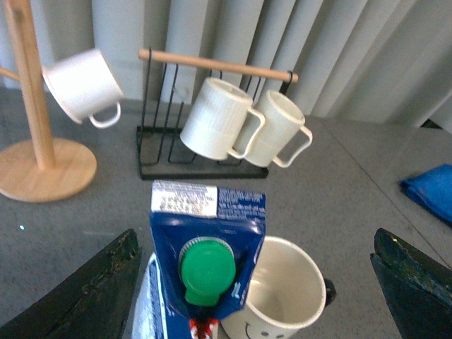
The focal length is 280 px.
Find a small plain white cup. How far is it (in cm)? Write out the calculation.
Location: (80, 84)
Endpoints: (59, 105), (113, 76)
Apparent size = sqrt((113 - 59)^2 + (105 - 76)^2) = 61 px
Real size: about 6.9 cm
Distance from the camera = focal length * real size / apparent size = 280 * 6.9 / 61 = 31.7 cm
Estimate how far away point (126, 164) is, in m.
0.453
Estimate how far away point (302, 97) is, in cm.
72.4
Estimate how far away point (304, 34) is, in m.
0.579
